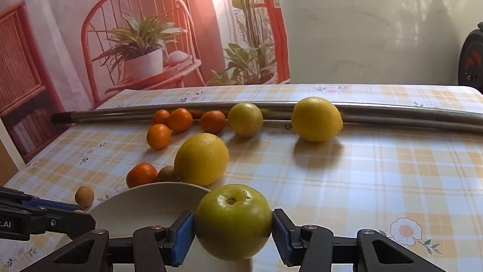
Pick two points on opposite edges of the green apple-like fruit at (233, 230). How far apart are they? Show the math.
True size ≈ 3.9 cm
Edges: (233, 184), (233, 260)
Size in the image = 260 − 184 = 76 px
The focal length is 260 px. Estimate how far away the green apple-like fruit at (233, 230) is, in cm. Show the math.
Distance = focal length × true size ÷ size in the image = 260 × 3.9 ÷ 76 = 13.3 cm
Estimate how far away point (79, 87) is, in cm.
71.0
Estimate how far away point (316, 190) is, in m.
0.25
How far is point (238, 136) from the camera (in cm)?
36.4
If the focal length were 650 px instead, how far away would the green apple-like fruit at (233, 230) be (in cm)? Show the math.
Distance = focal length × true size ÷ size in the image = 650 × 3.9 ÷ 76 = 33.4 cm
